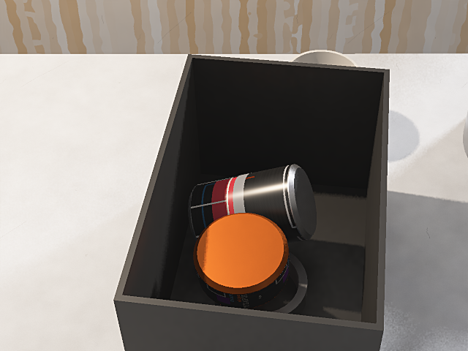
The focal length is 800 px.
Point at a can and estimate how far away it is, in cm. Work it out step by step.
Location: (242, 260)
Opposite edges: (195, 267), (288, 254)
Span in the image = √((288 − 195)² + (267 − 254)²) = 94 px
Real span ≈ 8.2 cm
Distance = focal length × real span ÷ span in the image = 800 × 8.2 ÷ 94 = 69.8 cm
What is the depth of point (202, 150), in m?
0.89
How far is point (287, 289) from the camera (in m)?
0.81
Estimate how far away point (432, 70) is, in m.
1.04
